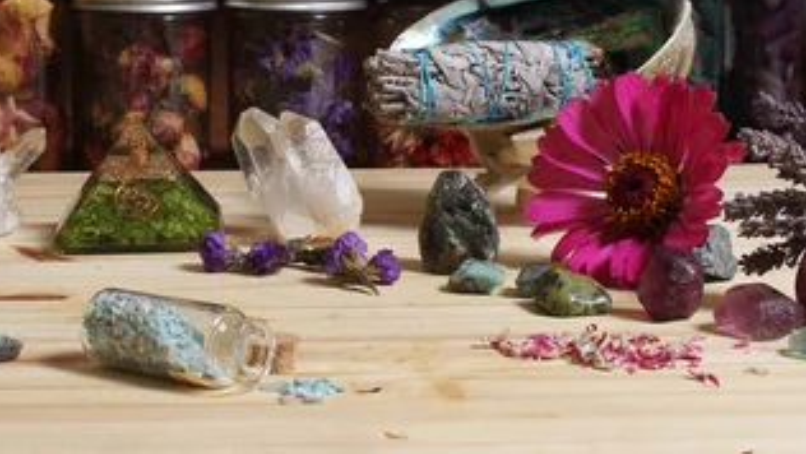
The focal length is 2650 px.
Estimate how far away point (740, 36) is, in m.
1.363
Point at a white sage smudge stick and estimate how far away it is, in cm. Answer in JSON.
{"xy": [478, 82], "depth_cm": 118.5}
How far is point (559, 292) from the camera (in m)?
1.037
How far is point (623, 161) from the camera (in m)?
1.087
